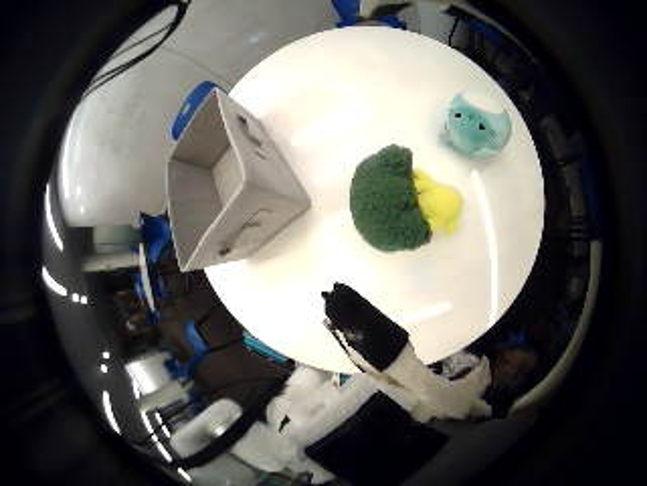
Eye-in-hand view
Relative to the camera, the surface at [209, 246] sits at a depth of 190 millimetres.
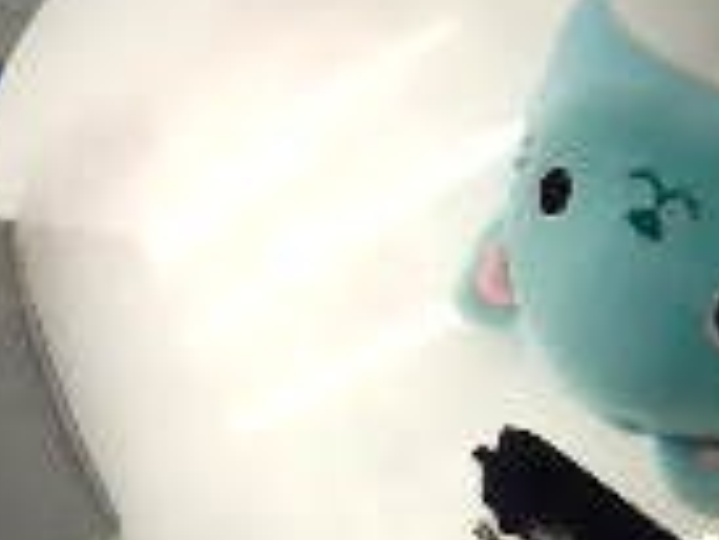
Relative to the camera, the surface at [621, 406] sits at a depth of 62 millimetres.
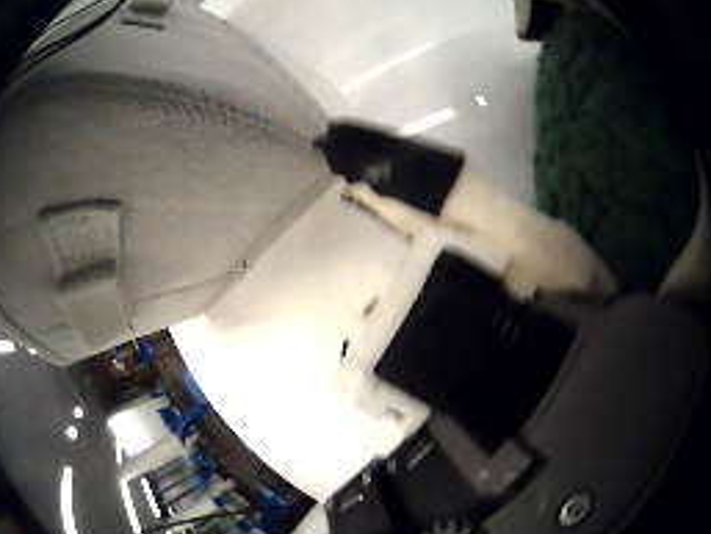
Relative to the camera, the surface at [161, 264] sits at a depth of 72 millimetres.
